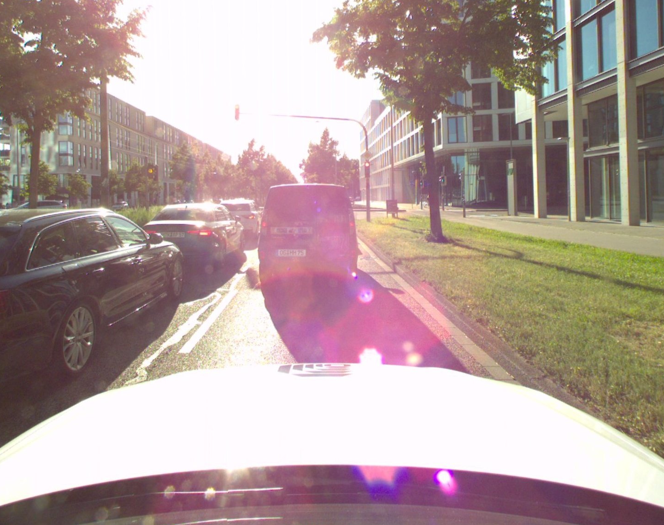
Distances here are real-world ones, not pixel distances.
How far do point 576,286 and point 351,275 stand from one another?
11.5ft

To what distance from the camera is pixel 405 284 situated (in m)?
8.06

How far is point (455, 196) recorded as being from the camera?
5384 centimetres

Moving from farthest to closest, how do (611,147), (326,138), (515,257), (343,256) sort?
(326,138)
(611,147)
(515,257)
(343,256)

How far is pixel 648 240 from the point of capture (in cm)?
1499

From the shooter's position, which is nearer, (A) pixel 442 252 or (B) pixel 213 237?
(B) pixel 213 237

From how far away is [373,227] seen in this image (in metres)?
18.7

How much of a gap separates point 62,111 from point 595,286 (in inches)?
639

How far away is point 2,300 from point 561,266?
8797 mm

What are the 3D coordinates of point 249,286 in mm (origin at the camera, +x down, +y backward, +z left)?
(376, -7787, 1443)

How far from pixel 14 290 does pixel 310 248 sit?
4.83 metres

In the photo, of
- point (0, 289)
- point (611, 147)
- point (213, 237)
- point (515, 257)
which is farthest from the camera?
point (611, 147)

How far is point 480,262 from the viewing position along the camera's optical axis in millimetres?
9599

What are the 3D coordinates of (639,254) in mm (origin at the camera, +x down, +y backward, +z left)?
(-265, -11804, -7722)

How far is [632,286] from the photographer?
23.3ft

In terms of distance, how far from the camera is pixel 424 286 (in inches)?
286

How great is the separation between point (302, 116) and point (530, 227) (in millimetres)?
12555

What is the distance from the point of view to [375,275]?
29.4 feet

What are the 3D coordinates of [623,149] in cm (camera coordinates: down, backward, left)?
(-527, -2100, -1351)

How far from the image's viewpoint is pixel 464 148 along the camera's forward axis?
1907 inches

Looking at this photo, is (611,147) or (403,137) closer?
(611,147)

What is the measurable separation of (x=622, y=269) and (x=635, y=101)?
53.4 ft

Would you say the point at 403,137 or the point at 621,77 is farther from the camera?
the point at 403,137
